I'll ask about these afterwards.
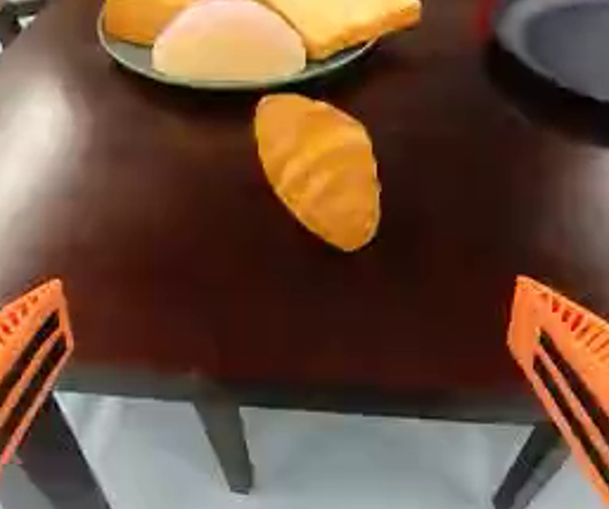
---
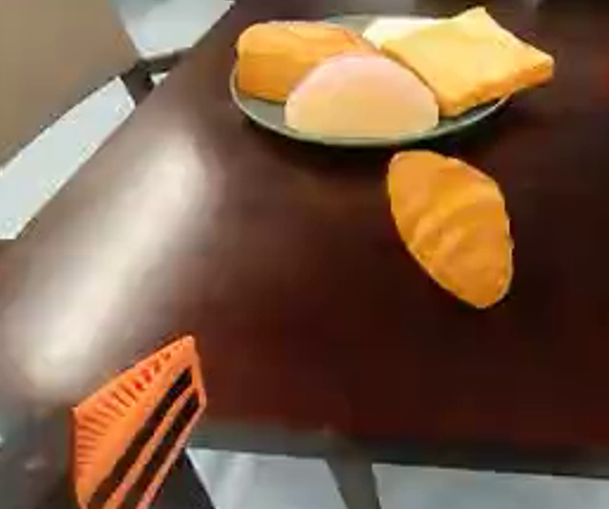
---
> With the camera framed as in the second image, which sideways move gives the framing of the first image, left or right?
Right.
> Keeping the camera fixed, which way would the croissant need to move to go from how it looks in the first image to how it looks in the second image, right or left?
Right.
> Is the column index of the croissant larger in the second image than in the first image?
Yes.
